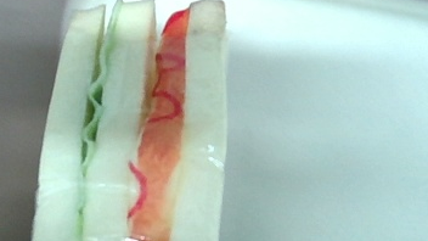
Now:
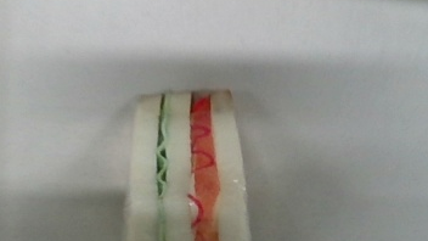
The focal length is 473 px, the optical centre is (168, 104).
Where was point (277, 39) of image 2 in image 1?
[389, 73]
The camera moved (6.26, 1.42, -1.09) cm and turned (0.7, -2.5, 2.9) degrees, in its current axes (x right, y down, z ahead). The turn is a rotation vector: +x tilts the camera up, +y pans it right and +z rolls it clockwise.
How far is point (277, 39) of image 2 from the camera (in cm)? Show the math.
Same point in image 1: (389, 73)
Lens distortion: small
With the camera's turn undone = (389, 73) rotated by (-0.7, 2.5, -2.9) degrees = (413, 66)
Shift in x = 413 - 277 = 136 px
Pixels from centre = 413 - 168 = 245 px
Depth = (focal length · move right - pixels from centre · move ahead) / shift = (473 · 6.26 - 245 · (-1.09)) / 136 = (2960.98 - (-267.05)) / 136 = 3228.03 / 136 = 23.7 cm
